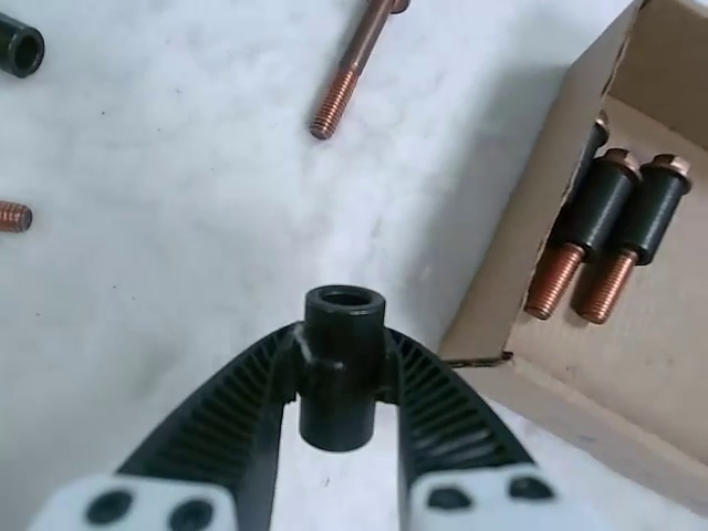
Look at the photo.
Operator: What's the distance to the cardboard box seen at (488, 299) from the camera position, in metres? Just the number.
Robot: 0.158
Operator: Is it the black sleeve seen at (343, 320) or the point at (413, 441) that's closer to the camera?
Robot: point at (413, 441)
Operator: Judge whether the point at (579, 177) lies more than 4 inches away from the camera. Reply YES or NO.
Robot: YES
